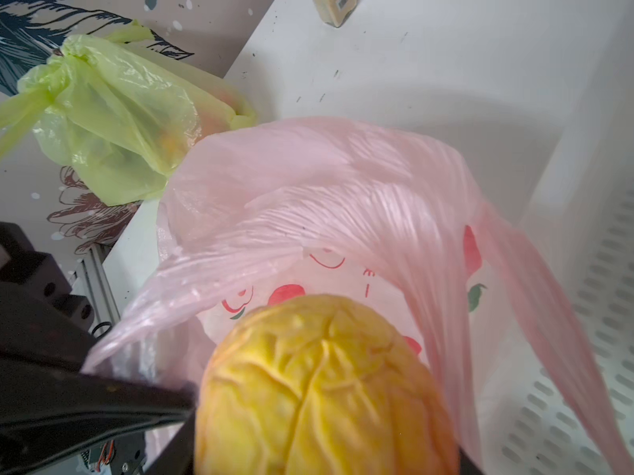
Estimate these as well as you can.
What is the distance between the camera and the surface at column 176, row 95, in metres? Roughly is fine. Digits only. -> 0.32
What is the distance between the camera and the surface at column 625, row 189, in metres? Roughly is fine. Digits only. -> 0.20
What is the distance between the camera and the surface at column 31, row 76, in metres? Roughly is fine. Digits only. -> 0.28
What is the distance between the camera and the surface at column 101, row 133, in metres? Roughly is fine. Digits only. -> 0.33
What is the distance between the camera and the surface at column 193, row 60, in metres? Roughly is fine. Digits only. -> 0.50
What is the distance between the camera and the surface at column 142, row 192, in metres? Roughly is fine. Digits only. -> 0.43
